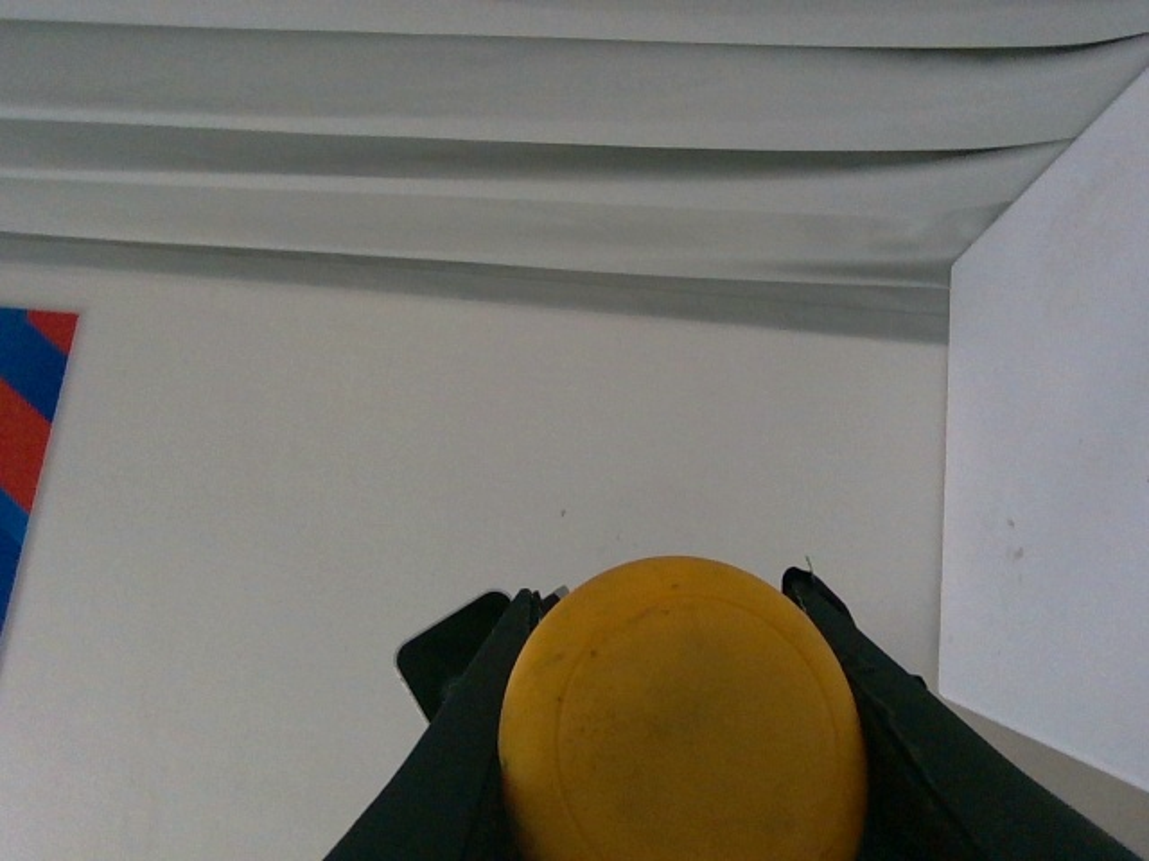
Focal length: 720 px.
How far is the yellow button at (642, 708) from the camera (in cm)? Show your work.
Physical span ≈ 3.5 cm
Endpoints: (503, 708), (853, 708)
Span in the image = 853 − 503 = 350 px
Distance from the camera = focal length × physical span ÷ span in the image = 720 × 3.5 ÷ 350 = 7.2 cm
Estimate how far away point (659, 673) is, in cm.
7.0
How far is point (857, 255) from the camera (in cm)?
77.5
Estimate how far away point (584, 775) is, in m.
0.066
